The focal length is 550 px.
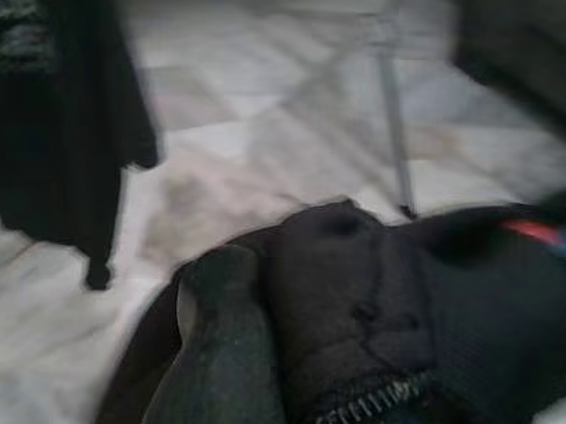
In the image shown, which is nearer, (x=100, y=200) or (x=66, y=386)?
(x=100, y=200)

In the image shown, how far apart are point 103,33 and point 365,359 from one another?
458 mm

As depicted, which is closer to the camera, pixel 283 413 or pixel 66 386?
pixel 283 413

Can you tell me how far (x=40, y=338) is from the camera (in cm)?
82.6

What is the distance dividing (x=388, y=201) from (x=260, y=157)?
282 mm

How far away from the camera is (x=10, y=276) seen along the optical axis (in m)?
0.89

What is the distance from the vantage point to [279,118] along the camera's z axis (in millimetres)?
1290

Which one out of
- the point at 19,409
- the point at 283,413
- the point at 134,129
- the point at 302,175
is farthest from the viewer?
the point at 302,175

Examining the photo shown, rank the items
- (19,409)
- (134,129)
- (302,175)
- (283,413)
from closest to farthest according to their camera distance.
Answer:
(283,413) → (134,129) → (19,409) → (302,175)

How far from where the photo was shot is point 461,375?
0.254ft

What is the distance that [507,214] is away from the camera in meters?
0.14

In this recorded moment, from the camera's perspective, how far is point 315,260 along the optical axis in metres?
0.08

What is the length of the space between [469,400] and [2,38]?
52.4cm

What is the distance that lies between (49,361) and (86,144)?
1.426ft

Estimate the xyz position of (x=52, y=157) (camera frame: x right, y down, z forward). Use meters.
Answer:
(-0.250, -0.059, 0.582)

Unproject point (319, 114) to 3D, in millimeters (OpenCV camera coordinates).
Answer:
(81, -225, 1326)

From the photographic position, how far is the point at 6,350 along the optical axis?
802 millimetres

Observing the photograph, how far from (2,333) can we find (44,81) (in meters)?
0.49

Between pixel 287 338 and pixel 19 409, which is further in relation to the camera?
pixel 19 409

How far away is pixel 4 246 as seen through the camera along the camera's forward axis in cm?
92.2

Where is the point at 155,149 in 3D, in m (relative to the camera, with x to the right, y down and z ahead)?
(-0.124, -0.059, 0.529)

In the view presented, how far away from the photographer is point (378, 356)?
0.204 feet
